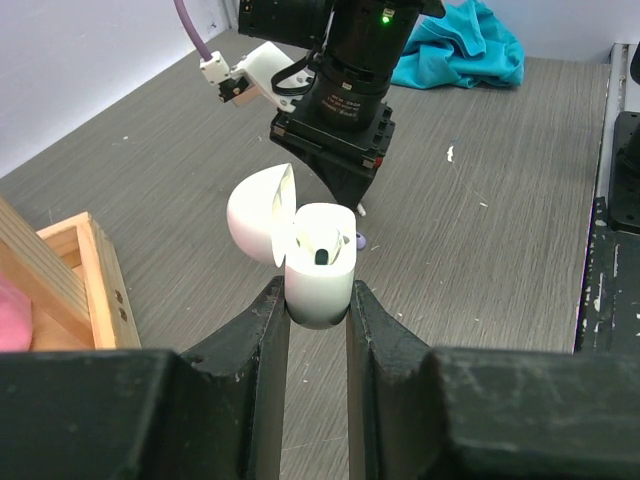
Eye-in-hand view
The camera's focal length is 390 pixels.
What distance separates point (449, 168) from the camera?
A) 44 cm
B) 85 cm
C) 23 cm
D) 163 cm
A) 44 cm
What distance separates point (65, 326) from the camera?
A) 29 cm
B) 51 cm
A) 29 cm
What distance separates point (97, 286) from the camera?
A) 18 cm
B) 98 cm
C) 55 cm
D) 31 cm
D) 31 cm
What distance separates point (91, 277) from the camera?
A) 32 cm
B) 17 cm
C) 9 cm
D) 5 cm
A) 32 cm
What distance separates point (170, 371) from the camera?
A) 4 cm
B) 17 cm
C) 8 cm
A) 4 cm
